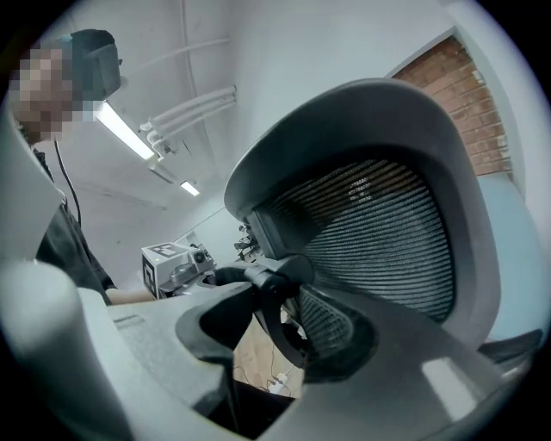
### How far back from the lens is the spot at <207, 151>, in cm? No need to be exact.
Approximately 284cm

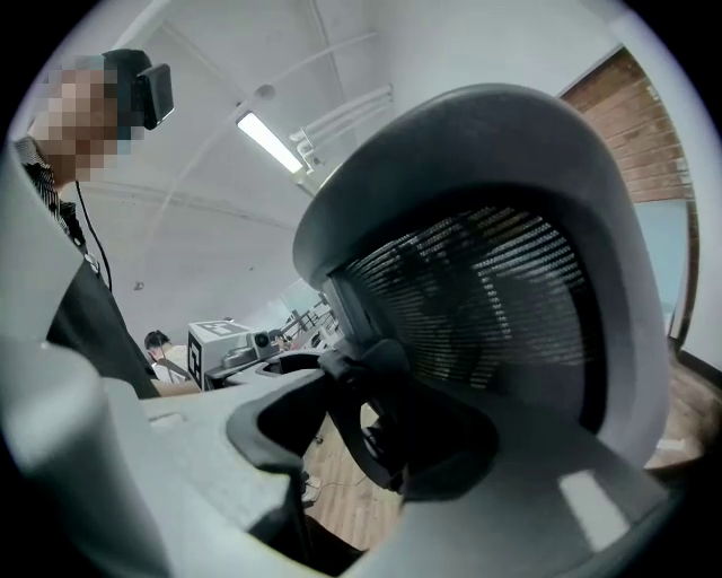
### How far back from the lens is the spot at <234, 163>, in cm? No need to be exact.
Approximately 177cm

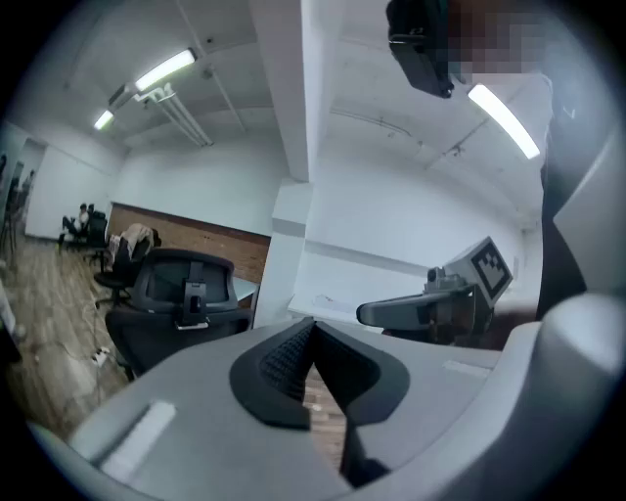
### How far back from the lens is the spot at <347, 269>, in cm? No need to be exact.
Approximately 190cm

